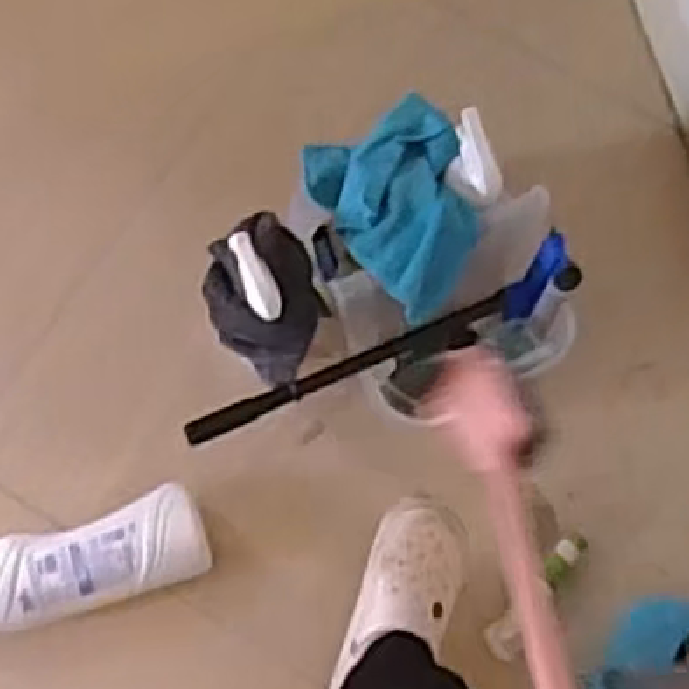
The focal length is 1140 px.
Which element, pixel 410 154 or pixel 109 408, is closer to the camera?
pixel 410 154

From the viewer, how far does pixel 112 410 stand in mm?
1360

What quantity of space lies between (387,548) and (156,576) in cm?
24.2

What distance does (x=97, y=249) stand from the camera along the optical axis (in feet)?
4.820

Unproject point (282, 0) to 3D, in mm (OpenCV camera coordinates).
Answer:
(-82, -457, 1503)

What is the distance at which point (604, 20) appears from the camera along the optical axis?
1524mm

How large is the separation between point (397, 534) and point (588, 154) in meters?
0.525

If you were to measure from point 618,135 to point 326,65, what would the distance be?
1.294 feet

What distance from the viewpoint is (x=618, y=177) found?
1.377 m

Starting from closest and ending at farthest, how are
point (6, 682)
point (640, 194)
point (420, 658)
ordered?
point (420, 658) < point (6, 682) < point (640, 194)

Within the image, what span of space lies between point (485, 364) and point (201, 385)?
1.791 feet

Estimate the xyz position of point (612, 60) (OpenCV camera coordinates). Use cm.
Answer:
(35.3, -37.3, 147.5)

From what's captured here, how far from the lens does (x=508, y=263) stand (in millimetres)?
1239

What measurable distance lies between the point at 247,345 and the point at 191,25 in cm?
53.1

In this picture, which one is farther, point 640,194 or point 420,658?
point 640,194

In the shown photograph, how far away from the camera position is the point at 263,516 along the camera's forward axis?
4.159 feet

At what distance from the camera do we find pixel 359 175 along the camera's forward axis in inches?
46.22

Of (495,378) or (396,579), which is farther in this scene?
(396,579)

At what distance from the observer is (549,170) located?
1395 mm

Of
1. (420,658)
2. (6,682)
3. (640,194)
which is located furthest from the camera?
(640,194)

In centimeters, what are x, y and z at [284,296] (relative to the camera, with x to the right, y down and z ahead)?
(-6.1, -5.0, 116.6)

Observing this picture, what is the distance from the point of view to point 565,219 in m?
1.408

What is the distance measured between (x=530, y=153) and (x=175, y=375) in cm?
51.0
